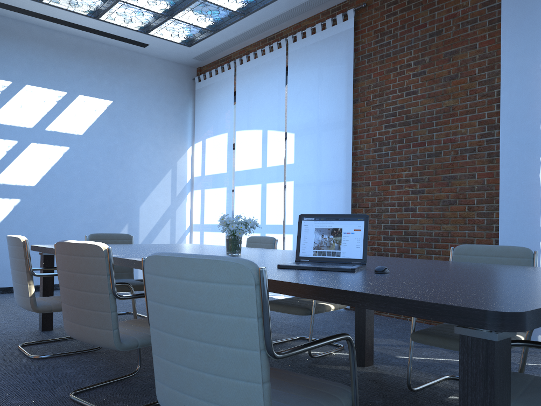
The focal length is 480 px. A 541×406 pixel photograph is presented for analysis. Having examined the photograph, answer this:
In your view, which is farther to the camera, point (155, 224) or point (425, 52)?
point (155, 224)

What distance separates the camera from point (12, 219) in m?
6.94

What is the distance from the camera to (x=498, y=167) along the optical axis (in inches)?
183

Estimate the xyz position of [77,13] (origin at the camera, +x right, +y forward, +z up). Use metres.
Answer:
(-2.74, 6.87, 2.68)

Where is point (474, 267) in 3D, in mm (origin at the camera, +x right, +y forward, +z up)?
(1129, 2631, -359)

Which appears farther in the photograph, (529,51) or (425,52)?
(425,52)

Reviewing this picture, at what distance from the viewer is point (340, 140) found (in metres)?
6.14

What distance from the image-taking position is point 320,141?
641 centimetres

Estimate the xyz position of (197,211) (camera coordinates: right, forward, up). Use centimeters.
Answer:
(-133, 869, -15)

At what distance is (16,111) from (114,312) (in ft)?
18.9

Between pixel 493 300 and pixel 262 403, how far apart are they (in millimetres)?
730

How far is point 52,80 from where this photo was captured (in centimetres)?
738

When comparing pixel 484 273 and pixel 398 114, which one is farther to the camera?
pixel 398 114

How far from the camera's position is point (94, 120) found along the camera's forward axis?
7.78m

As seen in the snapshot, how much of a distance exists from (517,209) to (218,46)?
5.41 meters

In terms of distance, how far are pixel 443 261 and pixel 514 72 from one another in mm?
2437

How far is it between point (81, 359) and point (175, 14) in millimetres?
5067

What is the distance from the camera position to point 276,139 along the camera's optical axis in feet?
23.3

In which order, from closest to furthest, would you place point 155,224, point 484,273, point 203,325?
1. point 203,325
2. point 484,273
3. point 155,224

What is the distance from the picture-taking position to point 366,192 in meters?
5.86

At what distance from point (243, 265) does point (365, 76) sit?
201 inches

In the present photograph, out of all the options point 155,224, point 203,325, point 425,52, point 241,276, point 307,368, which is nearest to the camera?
point 241,276

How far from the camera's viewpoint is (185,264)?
147cm
